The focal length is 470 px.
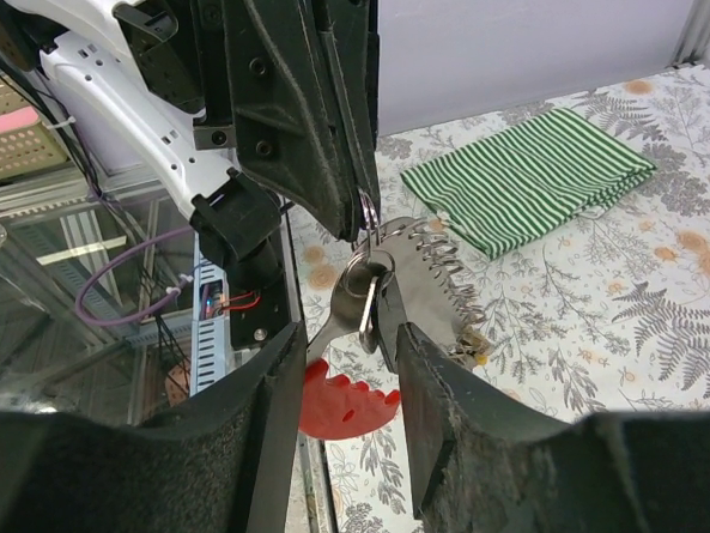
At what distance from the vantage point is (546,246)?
0.56 m

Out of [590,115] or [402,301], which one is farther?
[590,115]

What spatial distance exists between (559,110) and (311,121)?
0.68 metres

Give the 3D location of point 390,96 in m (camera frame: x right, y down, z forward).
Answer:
(0.059, -0.281, 0.776)

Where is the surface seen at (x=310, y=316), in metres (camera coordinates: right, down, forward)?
(-0.051, 0.059, 0.546)

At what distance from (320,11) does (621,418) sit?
0.15 metres

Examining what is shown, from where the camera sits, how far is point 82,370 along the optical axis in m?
0.55

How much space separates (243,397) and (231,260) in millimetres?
432

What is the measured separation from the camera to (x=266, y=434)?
8.0 centimetres

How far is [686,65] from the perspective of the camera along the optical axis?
77.8 cm

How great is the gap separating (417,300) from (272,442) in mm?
78

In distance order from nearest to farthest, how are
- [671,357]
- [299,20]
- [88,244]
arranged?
[299,20] < [671,357] < [88,244]

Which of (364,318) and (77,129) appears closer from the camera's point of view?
(364,318)

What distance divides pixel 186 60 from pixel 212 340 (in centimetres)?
34.3

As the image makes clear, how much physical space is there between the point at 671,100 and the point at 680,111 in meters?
0.03

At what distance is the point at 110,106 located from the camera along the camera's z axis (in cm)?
43.5

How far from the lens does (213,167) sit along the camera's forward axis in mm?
464

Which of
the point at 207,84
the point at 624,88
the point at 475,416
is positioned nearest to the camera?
the point at 475,416

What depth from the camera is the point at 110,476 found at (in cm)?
3.7

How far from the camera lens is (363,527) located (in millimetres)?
399

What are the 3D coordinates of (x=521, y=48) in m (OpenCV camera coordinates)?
(0.268, -0.351, 0.755)

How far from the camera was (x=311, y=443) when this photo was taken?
0.45 metres

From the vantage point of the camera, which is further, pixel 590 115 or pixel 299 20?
pixel 590 115
